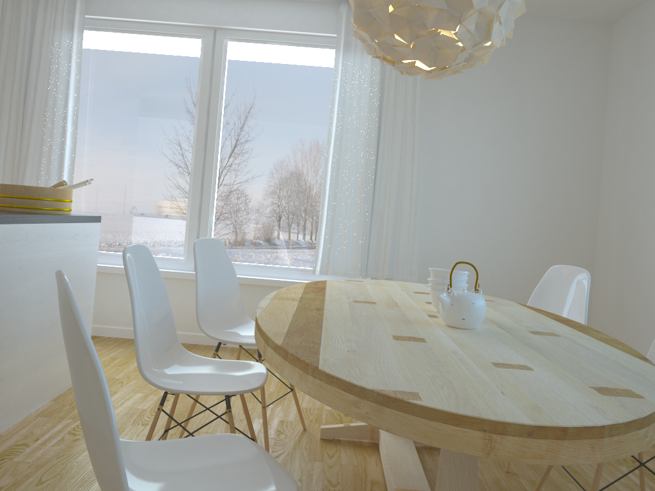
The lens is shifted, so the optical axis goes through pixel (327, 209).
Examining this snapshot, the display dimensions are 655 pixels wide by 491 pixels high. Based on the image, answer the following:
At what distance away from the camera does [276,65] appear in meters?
4.47

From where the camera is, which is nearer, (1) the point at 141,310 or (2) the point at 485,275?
(1) the point at 141,310

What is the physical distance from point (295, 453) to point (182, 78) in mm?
3068

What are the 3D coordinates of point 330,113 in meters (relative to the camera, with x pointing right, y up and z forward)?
(0.02, 0.74, 4.35)

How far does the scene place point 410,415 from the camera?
101cm

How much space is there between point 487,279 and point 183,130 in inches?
104

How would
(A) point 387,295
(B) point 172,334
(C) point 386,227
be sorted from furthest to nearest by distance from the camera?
(C) point 386,227 > (A) point 387,295 > (B) point 172,334

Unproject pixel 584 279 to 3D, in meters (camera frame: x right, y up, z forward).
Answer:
(1.26, -0.34, 2.77)

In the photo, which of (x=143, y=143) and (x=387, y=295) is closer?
(x=387, y=295)

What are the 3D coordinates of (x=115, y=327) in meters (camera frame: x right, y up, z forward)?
(-1.63, -0.90, 4.36)

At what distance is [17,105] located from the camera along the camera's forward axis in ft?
14.2

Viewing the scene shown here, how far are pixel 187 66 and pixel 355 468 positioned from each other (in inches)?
129

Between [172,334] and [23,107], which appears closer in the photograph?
[172,334]

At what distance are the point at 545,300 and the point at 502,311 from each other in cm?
80

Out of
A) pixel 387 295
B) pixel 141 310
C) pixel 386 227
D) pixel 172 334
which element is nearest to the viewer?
pixel 141 310

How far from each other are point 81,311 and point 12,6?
2.67m

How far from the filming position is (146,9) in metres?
4.39

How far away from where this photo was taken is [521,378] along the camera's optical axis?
4.07 feet

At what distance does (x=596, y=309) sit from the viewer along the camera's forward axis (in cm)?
425

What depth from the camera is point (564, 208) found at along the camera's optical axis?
434 centimetres

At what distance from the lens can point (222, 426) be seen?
2728 mm

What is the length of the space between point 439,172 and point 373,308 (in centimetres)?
247

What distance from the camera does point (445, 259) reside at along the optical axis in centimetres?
434
